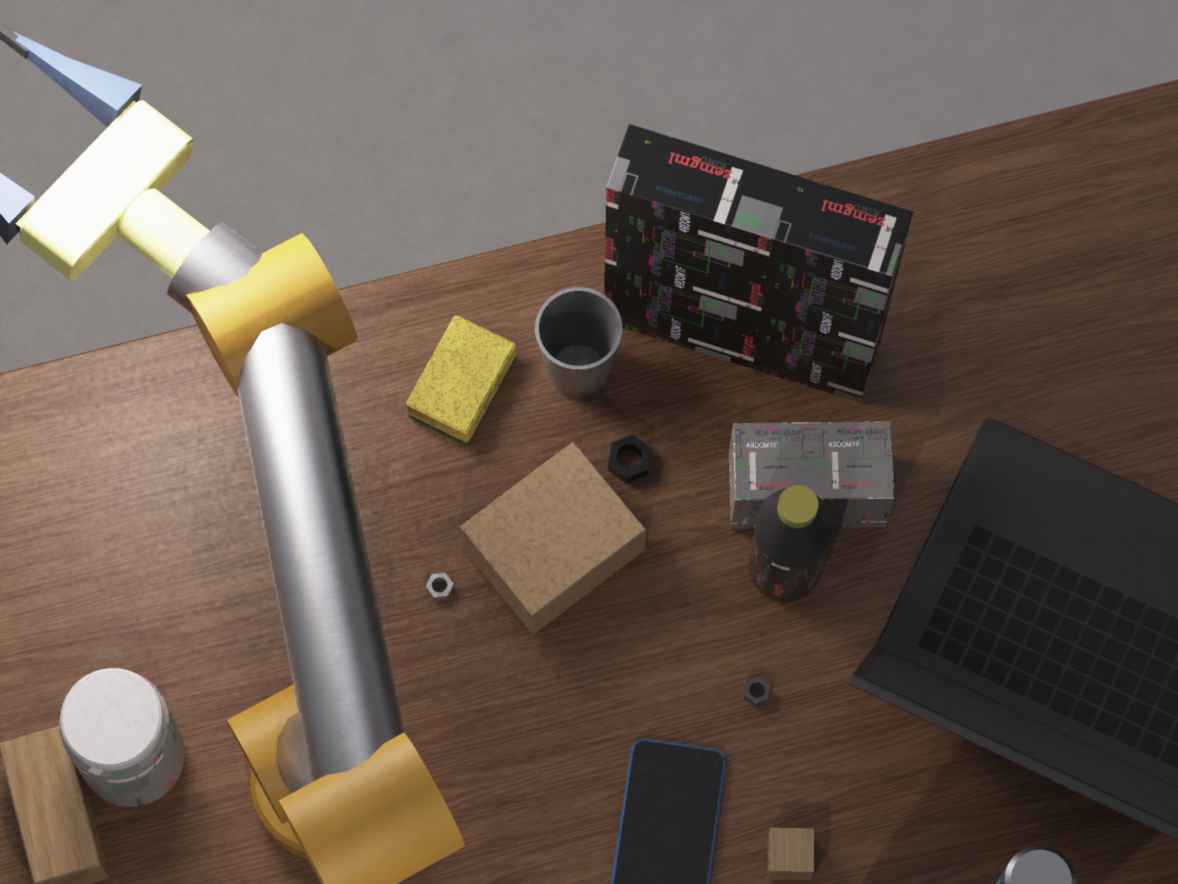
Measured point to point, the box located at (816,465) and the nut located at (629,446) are 0.17m apart.
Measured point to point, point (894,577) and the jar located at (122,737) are 0.63m apart.
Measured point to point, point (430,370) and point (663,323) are 0.19m apart.
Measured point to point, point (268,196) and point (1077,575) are 1.28m apart.
